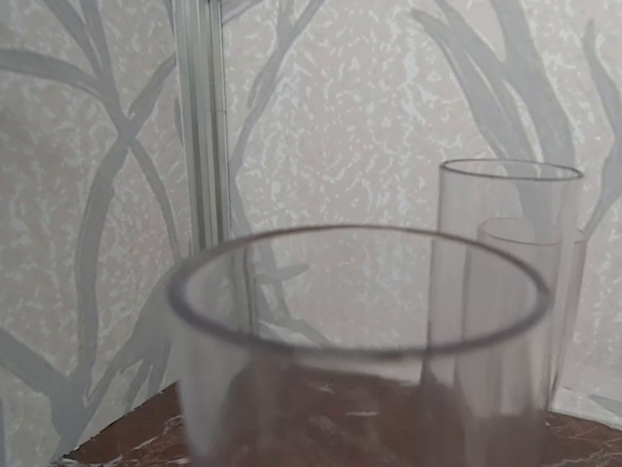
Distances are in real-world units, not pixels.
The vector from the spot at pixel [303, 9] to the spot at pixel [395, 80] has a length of 12 cm.
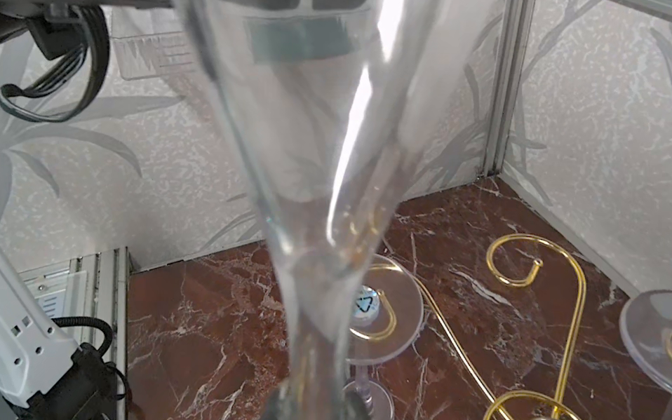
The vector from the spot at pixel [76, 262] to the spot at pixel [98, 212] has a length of 9 cm.
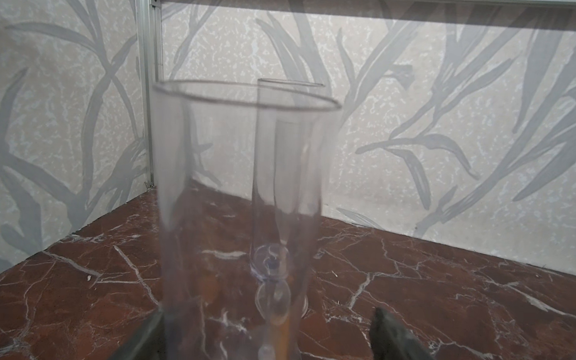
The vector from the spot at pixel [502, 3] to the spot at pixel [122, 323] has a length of 64 cm.
